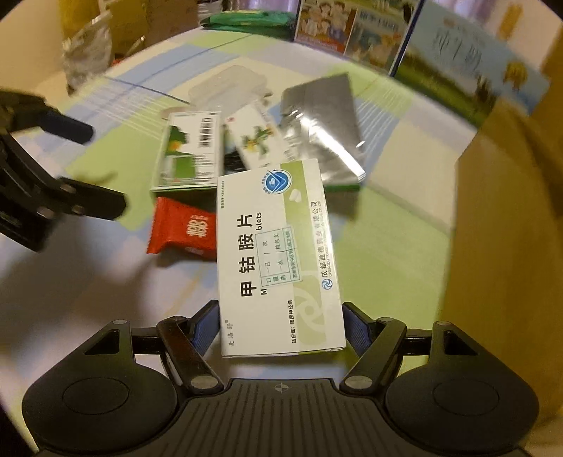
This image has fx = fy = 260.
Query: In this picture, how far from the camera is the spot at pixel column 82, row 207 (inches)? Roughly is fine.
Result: 4 in.
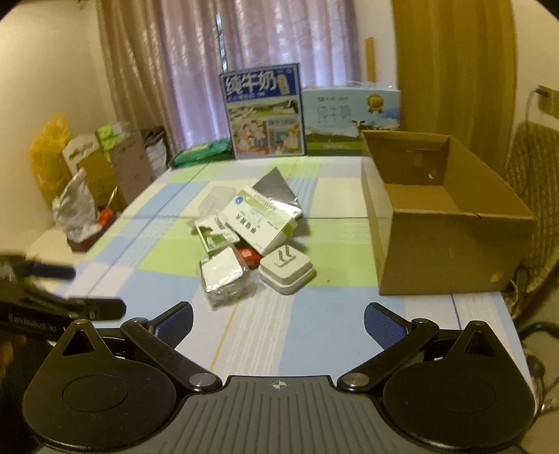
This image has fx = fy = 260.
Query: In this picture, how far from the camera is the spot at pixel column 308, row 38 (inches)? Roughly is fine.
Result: 48 in.
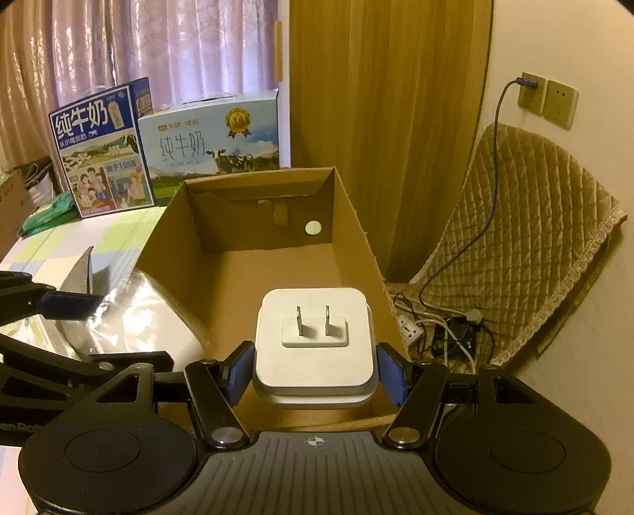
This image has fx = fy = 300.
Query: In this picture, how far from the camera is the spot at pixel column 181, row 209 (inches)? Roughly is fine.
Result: 15 in.
